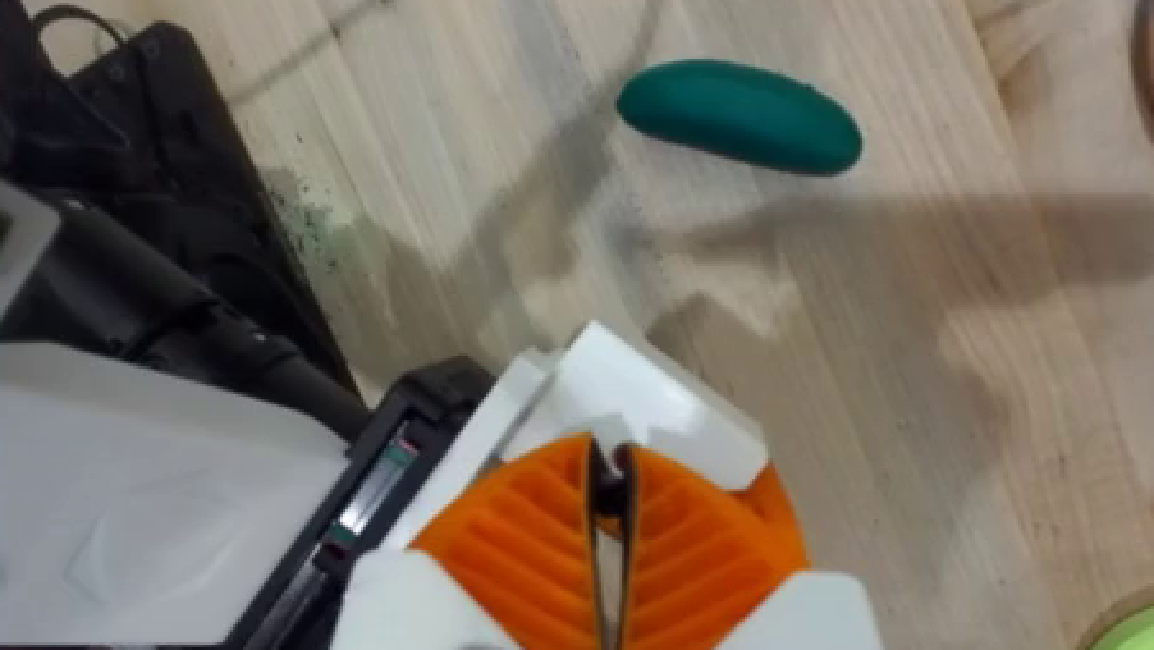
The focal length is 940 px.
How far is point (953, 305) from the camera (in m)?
0.357
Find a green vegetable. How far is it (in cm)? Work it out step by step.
Position in the image: (738, 113)
Edge pixels: (629, 82), (863, 145)
Size in the image = sqrt((863 - 629)**2 + (145 - 82)**2) = 242 px
Real size ~ 8.9 cm
Depth = focal length * real size / size in the image = 940 * 8.9 / 242 = 34.6 cm
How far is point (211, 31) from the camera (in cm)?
40.7
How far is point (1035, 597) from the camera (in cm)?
37.2
